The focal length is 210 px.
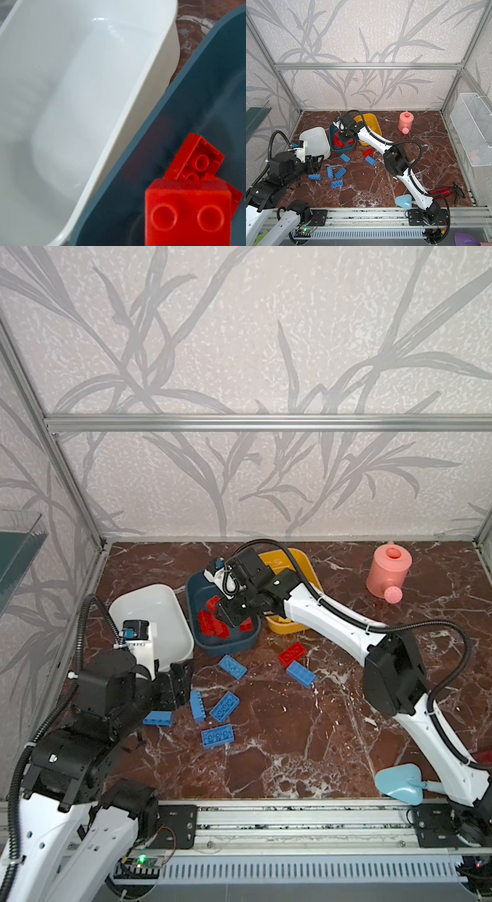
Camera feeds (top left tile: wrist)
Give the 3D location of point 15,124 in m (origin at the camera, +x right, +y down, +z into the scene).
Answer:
(-0.111, 0.004, 0.279)

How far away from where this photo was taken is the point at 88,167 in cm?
23.6

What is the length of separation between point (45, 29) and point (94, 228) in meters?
0.210

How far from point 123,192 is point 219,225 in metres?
0.104

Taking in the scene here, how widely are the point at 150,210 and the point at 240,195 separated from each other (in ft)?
0.371

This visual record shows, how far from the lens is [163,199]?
0.072 m

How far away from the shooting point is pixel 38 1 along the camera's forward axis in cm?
26.2

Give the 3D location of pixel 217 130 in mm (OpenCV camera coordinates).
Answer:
(87, 6, 184)

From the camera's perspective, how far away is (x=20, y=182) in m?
0.265

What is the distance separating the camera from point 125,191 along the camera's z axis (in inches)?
6.48

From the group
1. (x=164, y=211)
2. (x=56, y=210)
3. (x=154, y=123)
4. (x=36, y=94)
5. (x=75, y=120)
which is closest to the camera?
(x=164, y=211)

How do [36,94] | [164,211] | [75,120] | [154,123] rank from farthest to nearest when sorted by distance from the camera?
1. [36,94]
2. [75,120]
3. [154,123]
4. [164,211]

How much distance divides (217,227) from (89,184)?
0.104m

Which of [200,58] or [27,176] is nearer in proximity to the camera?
[200,58]

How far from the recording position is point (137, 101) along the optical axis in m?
0.162

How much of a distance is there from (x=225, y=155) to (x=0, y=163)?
0.770 ft

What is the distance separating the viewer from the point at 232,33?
0.154 metres

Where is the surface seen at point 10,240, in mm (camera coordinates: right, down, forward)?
(-82, 84, 184)

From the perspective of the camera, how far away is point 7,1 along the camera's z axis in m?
0.425

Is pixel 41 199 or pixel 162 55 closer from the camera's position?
pixel 162 55

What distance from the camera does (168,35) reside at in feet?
0.571

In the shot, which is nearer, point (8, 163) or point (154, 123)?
point (154, 123)
